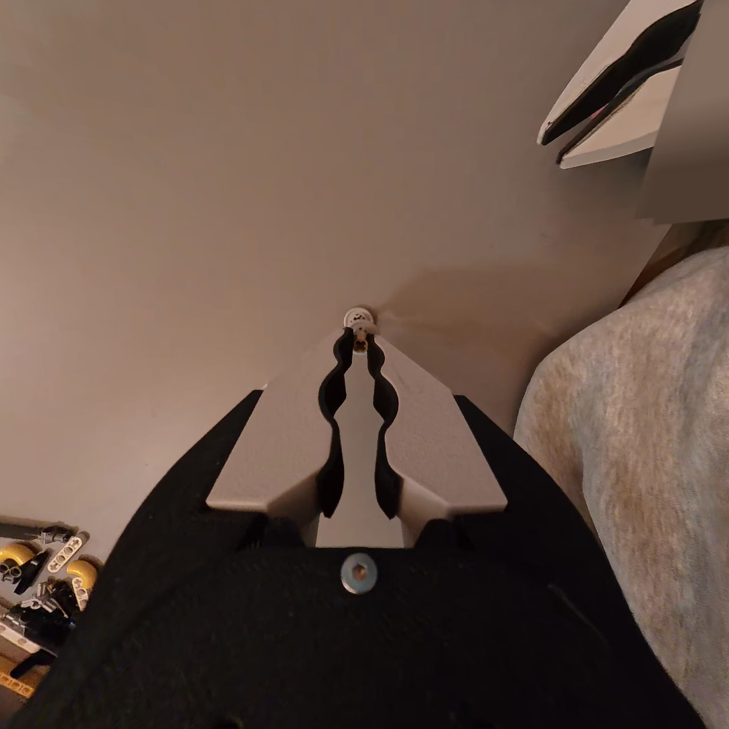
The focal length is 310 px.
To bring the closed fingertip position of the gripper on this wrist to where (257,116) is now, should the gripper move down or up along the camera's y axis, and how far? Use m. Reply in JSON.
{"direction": "up", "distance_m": 0.134}

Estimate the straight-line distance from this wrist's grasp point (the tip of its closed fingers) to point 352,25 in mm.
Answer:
186

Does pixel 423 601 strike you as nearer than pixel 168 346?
Yes

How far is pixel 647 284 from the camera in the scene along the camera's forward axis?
20.7 centimetres

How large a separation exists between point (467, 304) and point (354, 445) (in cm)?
12.1

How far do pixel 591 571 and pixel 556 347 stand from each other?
18.4 cm

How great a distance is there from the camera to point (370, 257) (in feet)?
0.642

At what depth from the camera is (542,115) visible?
18.9cm

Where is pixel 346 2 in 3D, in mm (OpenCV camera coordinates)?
(-10, -210, 177)

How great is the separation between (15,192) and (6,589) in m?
0.262

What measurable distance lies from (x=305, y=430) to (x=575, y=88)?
15.0 centimetres

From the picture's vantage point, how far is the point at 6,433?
0.198 metres

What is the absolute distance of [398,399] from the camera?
3.69 inches

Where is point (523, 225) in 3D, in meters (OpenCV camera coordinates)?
(0.102, -0.089, 0.197)

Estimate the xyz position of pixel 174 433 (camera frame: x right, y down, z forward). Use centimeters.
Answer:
(-12.6, 4.6, 20.4)

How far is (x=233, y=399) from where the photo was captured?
203mm

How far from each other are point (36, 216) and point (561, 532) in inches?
11.55

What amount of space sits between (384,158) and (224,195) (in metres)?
0.101

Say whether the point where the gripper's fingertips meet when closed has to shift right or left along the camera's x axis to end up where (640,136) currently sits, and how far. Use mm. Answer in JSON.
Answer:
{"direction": "right", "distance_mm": 93}

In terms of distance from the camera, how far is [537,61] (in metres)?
0.185

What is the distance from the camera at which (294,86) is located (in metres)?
0.182

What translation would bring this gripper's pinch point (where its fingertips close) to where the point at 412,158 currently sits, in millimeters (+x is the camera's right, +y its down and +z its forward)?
(30, -113, 37)

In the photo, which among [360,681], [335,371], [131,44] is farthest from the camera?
[131,44]

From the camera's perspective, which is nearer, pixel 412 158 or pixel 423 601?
pixel 423 601

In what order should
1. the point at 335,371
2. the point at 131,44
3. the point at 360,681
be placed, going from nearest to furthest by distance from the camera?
the point at 360,681
the point at 335,371
the point at 131,44

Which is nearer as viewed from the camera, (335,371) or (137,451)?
(335,371)

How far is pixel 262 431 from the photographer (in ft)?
0.267
